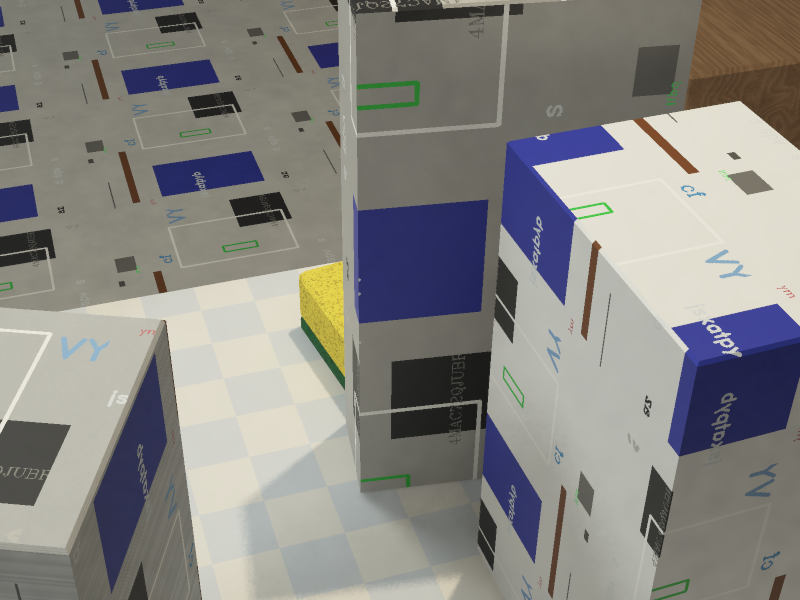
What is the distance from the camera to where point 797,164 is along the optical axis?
0.314m

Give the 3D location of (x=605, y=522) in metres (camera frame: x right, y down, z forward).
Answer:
(0.051, 0.056, 0.310)

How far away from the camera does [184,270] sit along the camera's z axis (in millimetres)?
1940

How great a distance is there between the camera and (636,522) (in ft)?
0.960

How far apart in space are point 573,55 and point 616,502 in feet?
0.412

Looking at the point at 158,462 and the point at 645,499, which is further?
the point at 645,499

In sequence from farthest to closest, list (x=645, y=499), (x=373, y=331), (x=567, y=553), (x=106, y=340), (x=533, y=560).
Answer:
1. (x=373, y=331)
2. (x=533, y=560)
3. (x=567, y=553)
4. (x=645, y=499)
5. (x=106, y=340)

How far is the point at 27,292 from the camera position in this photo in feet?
6.199

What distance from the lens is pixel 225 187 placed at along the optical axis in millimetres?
2136

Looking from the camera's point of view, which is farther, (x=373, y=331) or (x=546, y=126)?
(x=373, y=331)

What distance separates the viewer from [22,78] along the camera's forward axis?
2.449 m

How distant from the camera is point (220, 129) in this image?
229.6 cm

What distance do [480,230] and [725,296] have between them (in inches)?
4.68

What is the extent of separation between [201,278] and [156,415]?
1.697 meters

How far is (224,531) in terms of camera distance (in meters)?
0.421

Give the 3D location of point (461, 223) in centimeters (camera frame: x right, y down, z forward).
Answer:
(1.9, -2.3, 37.4)

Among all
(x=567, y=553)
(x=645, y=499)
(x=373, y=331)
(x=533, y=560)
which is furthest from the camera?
(x=373, y=331)

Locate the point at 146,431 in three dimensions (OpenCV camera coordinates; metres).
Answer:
(-0.049, 0.026, 0.241)

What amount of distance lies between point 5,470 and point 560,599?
0.609 ft

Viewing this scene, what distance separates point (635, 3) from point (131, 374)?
182 mm

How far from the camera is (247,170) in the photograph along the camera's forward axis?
2182 mm

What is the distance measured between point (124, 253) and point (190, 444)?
5.143ft

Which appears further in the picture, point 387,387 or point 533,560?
point 387,387
